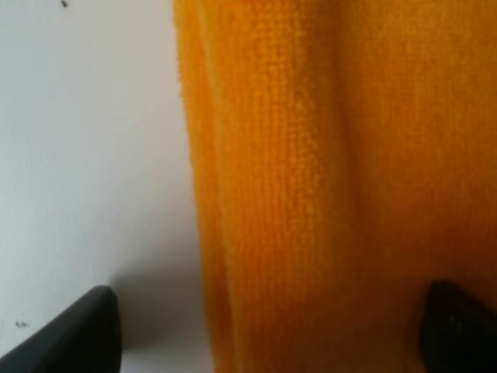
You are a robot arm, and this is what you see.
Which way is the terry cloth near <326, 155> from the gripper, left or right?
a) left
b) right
b

